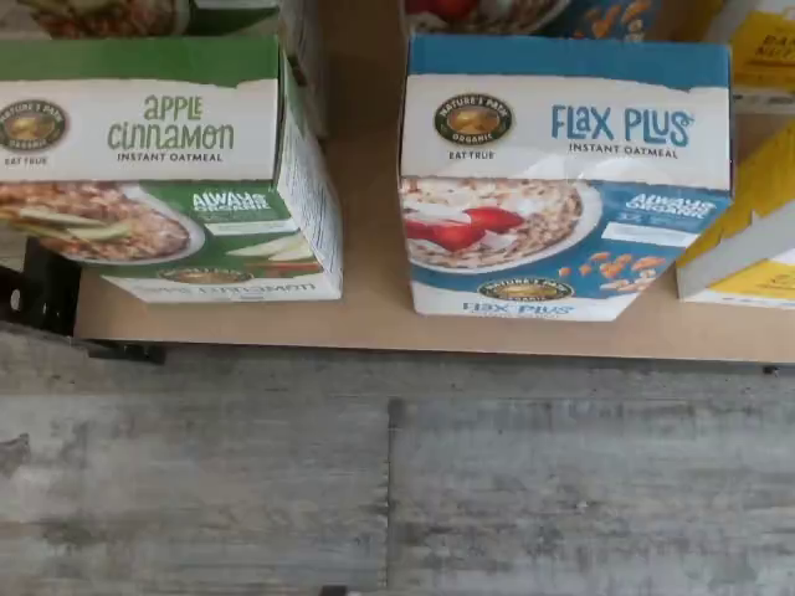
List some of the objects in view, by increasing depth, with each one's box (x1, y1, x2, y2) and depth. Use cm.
blue oatmeal box: [400, 35, 732, 322], 27.7 cm
green oatmeal box: [0, 36, 342, 303], 28.6 cm
yellow cardboard box: [677, 120, 795, 309], 37.2 cm
yellow cardboard box: [706, 0, 795, 113], 39.0 cm

